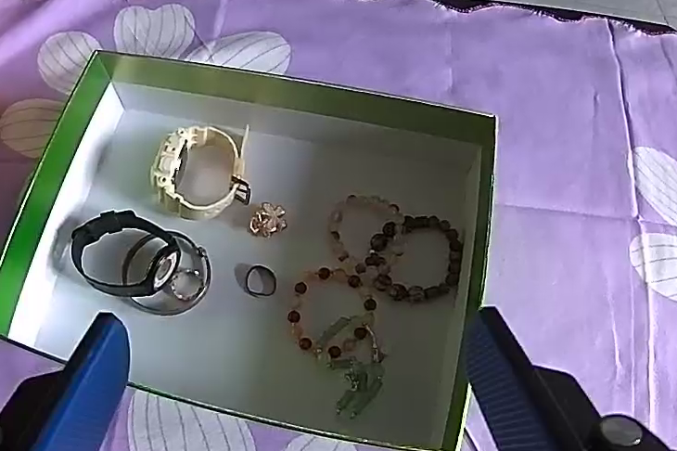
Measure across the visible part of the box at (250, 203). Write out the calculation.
True size ≈ 21.5 cm
Opposite edges: (214, 409), (274, 75)
Size in pixels = √((274 − 214)² + (409 − 75)²) = 339 px
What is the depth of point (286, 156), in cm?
40.9
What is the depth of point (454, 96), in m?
0.435
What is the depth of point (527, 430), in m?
0.093
